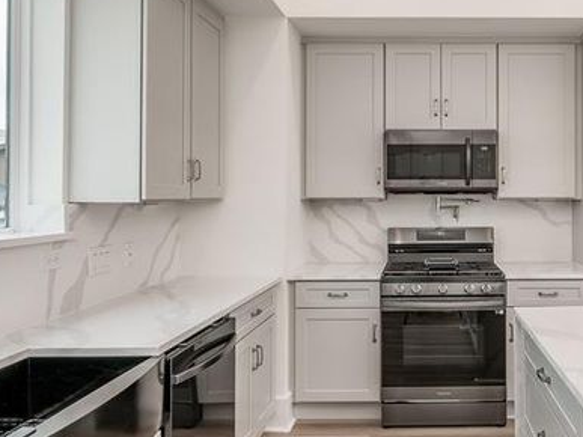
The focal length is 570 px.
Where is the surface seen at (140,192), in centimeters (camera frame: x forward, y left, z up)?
(262, 59, 12)

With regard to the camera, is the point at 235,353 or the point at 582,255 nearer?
the point at 235,353

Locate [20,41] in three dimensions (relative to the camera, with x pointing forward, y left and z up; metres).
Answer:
(2.63, 1.05, 0.73)

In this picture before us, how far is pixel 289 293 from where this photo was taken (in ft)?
11.4

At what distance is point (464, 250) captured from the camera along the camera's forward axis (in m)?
3.73

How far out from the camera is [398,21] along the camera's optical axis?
326 cm

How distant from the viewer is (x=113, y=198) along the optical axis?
264 centimetres

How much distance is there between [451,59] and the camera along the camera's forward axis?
3533 millimetres

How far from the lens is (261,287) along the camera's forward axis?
3084 mm

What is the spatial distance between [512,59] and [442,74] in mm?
475

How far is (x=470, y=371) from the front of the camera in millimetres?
3193

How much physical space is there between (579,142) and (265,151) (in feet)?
6.40

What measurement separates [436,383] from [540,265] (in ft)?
3.51

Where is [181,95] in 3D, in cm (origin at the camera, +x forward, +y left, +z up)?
(290, 49, 59)

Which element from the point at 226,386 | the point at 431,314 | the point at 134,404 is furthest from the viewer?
the point at 431,314

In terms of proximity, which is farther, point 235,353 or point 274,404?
point 274,404

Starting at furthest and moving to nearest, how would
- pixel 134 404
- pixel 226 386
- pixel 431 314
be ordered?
pixel 431 314 > pixel 226 386 > pixel 134 404

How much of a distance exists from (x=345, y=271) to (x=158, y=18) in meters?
1.75

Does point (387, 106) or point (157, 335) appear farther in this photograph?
point (387, 106)

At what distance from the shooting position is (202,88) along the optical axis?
3.13 metres

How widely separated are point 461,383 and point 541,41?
2203 millimetres

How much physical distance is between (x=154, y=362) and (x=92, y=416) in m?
0.35

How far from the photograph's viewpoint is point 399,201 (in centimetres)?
390
